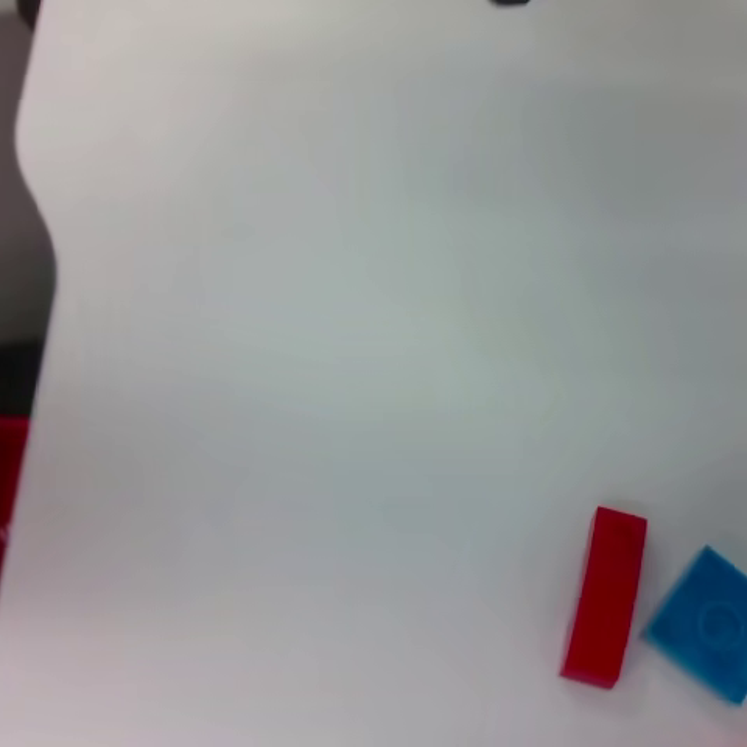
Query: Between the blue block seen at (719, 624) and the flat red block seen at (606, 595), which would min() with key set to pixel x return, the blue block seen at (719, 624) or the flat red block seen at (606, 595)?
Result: the flat red block
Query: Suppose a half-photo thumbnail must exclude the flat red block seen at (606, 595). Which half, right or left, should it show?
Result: left
